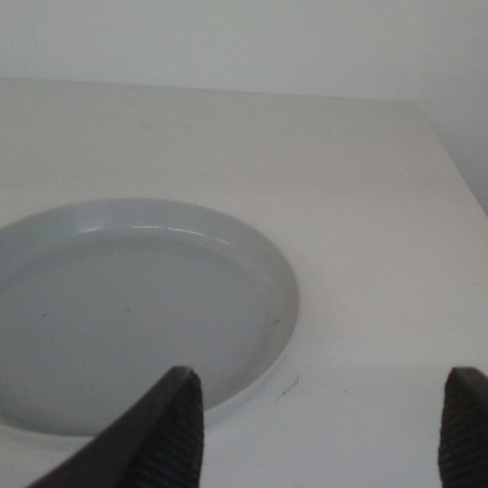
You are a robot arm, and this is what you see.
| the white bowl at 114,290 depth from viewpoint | 14 inches. |
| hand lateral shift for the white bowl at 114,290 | 4 inches to the left. |
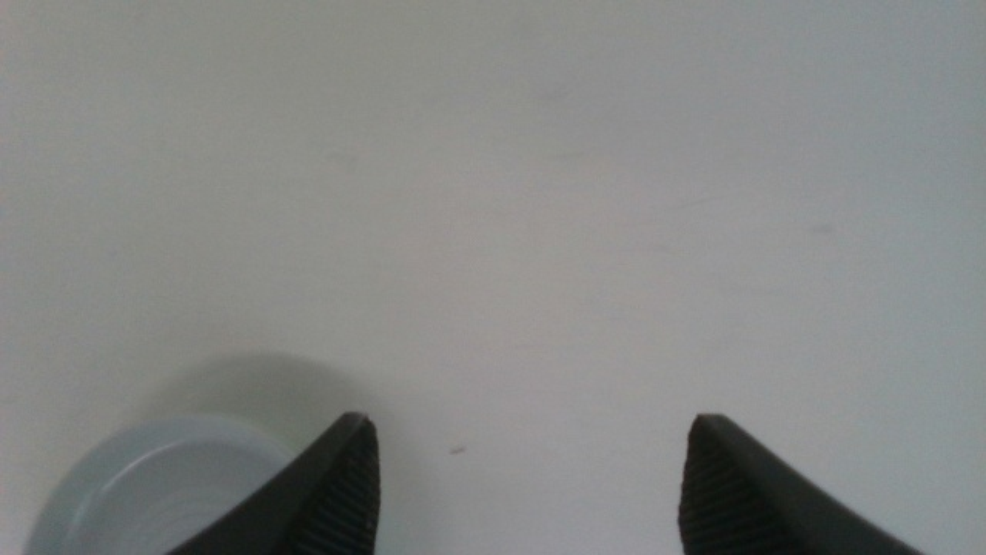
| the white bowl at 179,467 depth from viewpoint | 14 inches. |
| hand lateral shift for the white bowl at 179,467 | 7 inches to the left. |
